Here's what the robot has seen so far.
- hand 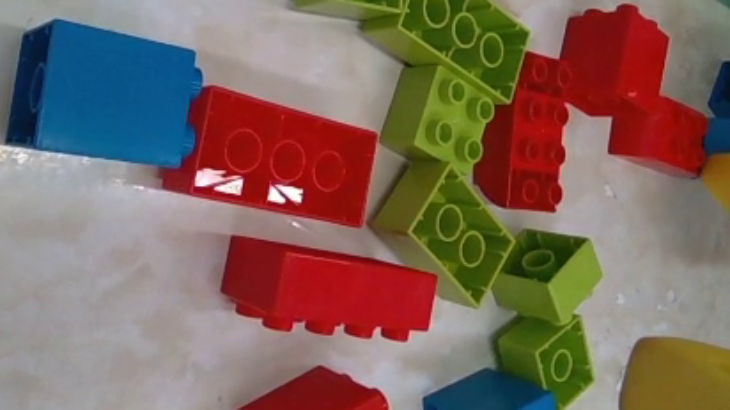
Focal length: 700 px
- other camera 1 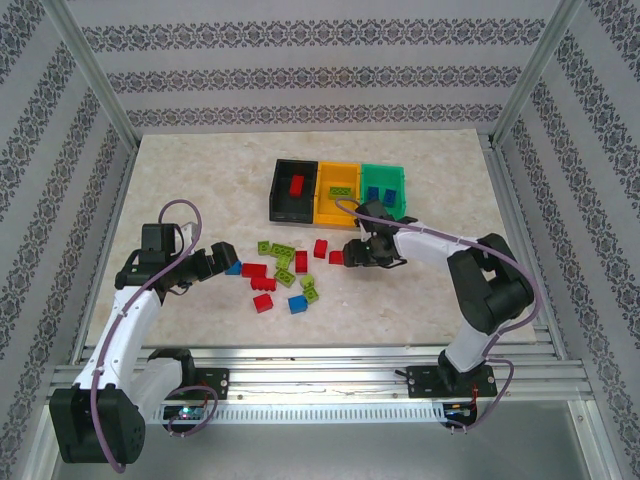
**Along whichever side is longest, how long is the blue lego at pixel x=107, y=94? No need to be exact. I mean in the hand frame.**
5 cm

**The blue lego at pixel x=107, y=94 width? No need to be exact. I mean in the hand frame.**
3 cm

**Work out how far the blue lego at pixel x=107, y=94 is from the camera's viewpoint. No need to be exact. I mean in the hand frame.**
17 cm

